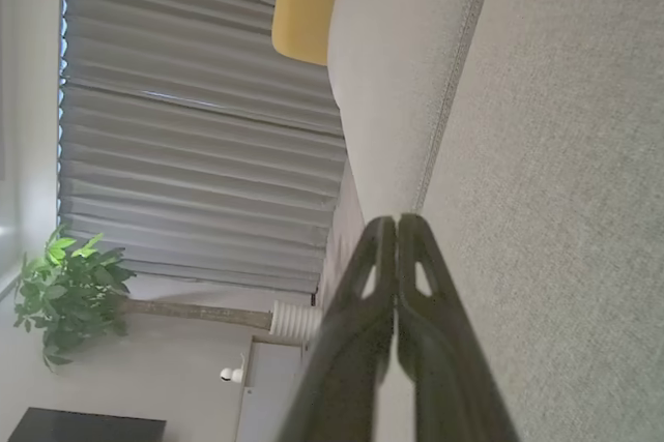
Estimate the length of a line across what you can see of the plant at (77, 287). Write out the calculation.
True span ≈ 68.8 cm
Edges: (16, 319), (120, 266)
Span in the image = √((120 - 16)² + (319 - 266)²) = 117 px
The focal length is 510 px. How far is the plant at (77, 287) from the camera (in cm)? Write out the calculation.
Depth = focal length · true span / span in the image = 510 · 68.8 / 117 = 299.9 cm
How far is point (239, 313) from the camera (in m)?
3.520
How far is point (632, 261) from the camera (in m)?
0.176
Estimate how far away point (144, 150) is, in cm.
368.9
